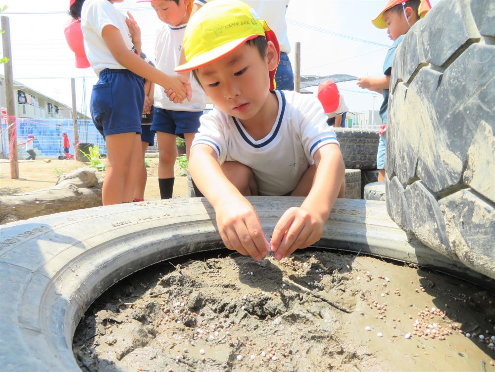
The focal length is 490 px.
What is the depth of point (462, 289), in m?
1.077
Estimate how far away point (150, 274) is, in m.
1.140
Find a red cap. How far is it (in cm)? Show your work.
Pixel: (76, 43)
Edges: (71, 20), (83, 68)
Apparent span = √((83 - 71)² + (68 - 20)²) = 49 px
Real span ≈ 18.8 cm
Depth = focal length × real span / apparent span = 490 × 18.8 / 49 = 188.0 cm
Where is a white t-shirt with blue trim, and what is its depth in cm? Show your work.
Pixel: (276, 146)
Edges: (192, 145), (335, 136)
Apparent span = √((335 - 192)² + (145 - 136)²) = 143 px
Real span ≈ 41.8 cm
Depth = focal length × real span / apparent span = 490 × 41.8 / 143 = 143.2 cm
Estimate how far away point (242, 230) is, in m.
1.005
